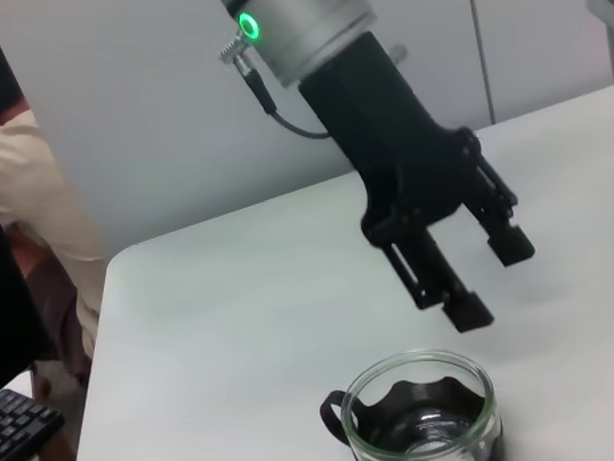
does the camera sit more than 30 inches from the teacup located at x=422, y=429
No.
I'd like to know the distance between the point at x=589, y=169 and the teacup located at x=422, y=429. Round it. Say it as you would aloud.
Eleven inches.
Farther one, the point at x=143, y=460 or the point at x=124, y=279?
The point at x=124, y=279.
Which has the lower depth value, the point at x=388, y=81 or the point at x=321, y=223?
The point at x=388, y=81.
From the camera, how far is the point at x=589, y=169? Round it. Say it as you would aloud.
Twenty-four inches.
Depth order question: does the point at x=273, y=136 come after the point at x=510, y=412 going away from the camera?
Yes.
